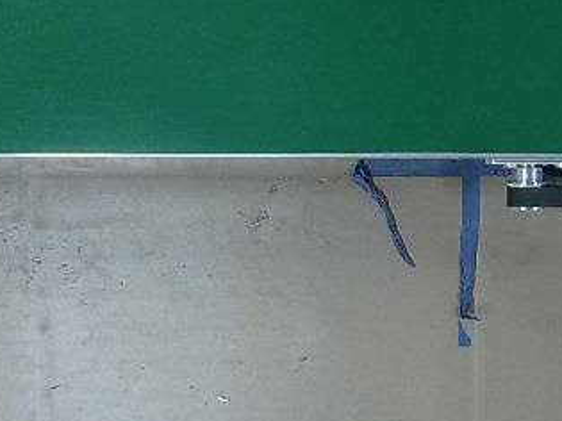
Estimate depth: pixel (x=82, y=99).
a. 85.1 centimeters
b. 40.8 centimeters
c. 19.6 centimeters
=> b
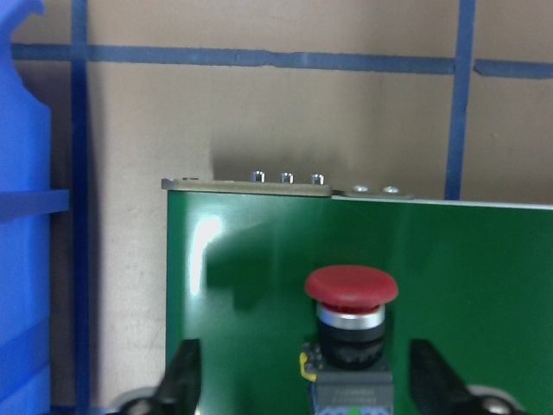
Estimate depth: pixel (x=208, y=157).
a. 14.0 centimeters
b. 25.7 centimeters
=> b
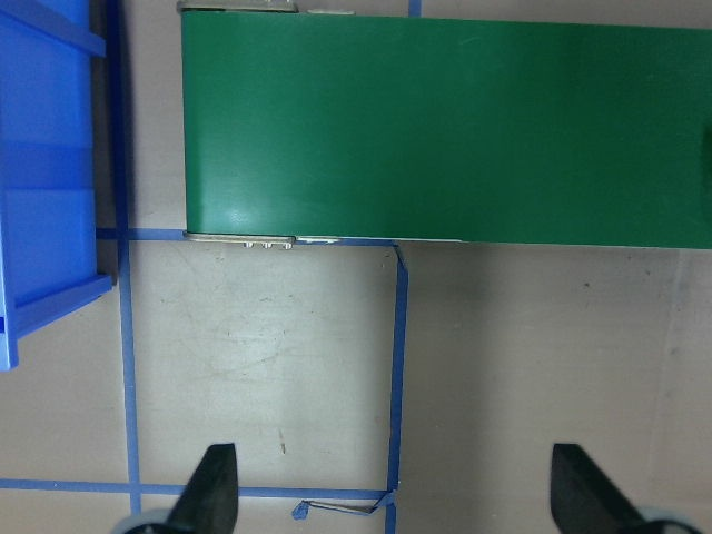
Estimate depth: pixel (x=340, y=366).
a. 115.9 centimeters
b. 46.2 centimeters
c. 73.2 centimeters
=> b
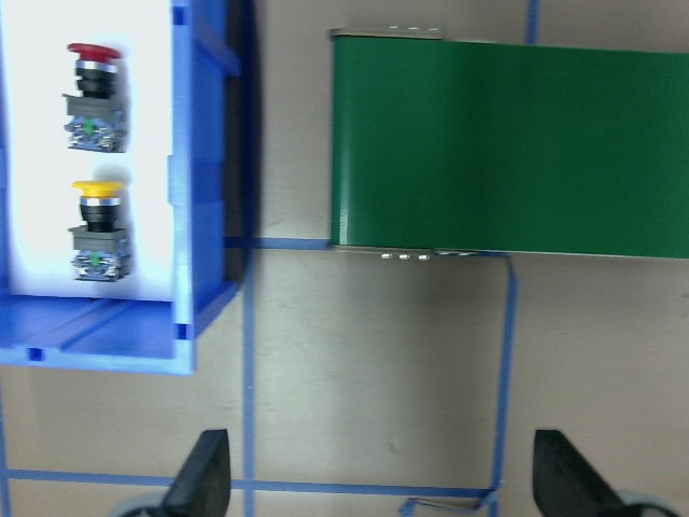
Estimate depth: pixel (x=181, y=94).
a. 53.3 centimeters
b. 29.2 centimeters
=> b
